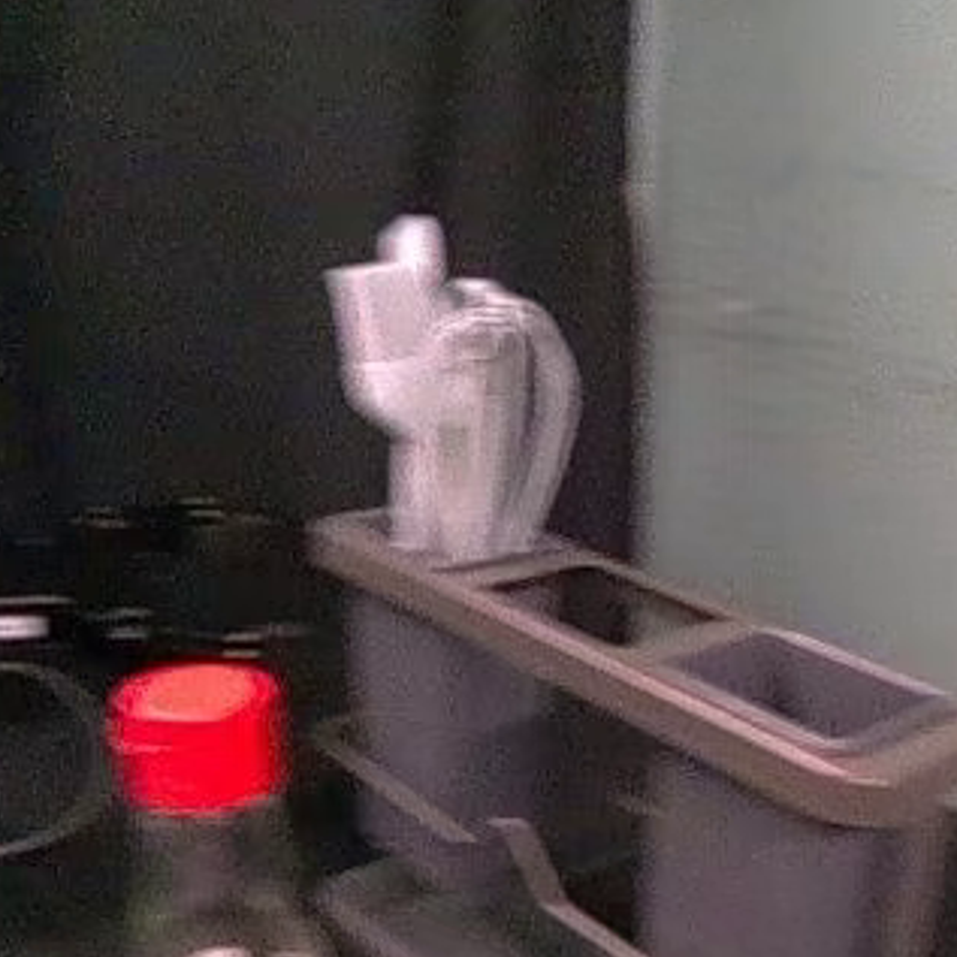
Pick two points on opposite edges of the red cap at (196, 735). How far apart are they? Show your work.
Real span: about 3.3 cm
Edges: (196, 665), (196, 813)
Span in pixels = 813 - 665 = 148 px
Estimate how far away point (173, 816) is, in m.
0.25
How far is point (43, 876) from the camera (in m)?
0.47
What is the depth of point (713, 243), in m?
0.97
